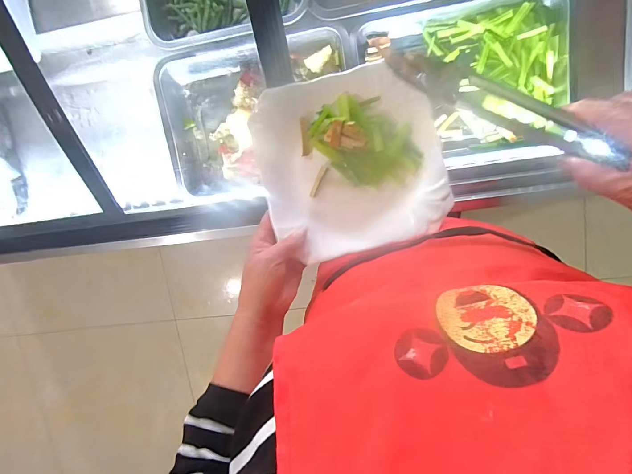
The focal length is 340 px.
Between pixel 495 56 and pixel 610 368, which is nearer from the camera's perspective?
pixel 610 368

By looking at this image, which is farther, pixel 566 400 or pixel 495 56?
pixel 495 56

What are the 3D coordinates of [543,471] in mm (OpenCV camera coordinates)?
(88, 91, 131)

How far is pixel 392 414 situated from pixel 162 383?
200.2 cm

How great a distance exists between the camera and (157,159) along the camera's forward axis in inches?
33.01

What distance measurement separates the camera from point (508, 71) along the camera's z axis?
580 millimetres

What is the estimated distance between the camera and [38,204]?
798 mm

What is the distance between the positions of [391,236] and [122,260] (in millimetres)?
1599

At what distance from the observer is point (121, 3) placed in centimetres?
59.9

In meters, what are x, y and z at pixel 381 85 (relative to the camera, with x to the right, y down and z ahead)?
(0.083, -0.190, 0.425)

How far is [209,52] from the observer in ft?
1.937

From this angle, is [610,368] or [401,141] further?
[401,141]

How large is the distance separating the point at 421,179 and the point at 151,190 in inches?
26.88

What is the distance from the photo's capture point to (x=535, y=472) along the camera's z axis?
0.433 feet

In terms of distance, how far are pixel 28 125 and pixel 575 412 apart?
1046 millimetres

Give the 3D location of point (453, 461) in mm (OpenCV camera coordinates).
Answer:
(59, 96, 144)

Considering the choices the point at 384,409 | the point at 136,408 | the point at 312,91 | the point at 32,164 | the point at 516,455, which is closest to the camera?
the point at 516,455

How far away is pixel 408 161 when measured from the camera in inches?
17.05

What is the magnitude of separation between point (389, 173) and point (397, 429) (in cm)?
33.1

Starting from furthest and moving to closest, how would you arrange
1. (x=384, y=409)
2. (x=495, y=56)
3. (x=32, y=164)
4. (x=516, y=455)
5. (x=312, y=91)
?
(x=32, y=164)
(x=495, y=56)
(x=312, y=91)
(x=384, y=409)
(x=516, y=455)

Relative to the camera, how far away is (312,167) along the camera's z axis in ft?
1.421

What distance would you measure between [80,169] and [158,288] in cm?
139.0

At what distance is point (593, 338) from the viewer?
15.6 cm
